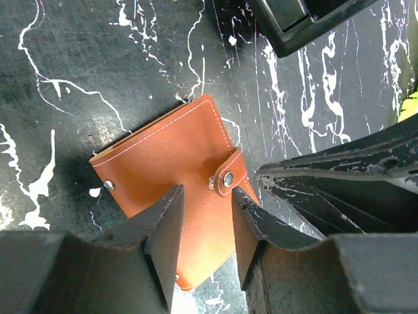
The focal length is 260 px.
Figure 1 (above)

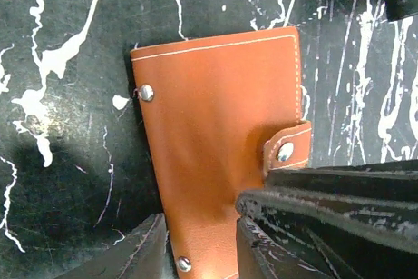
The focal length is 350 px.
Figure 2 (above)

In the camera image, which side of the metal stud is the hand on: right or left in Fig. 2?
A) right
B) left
A)
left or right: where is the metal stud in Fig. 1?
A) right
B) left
B)
